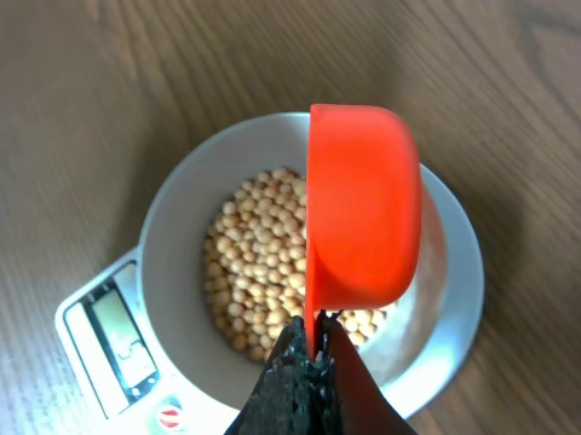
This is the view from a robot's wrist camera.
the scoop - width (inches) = 1
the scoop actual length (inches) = 2
